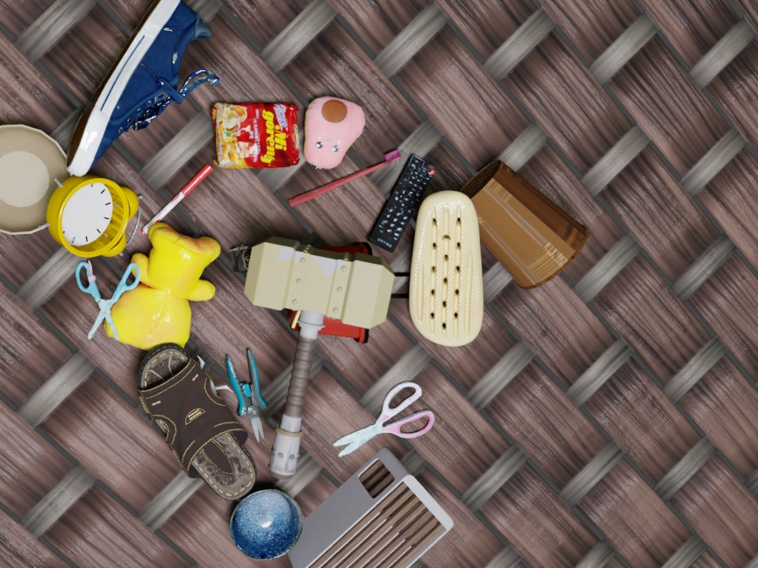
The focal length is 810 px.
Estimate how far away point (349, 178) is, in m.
1.220
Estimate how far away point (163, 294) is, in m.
1.126
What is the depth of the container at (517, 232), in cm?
122.7
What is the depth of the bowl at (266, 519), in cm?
125.3
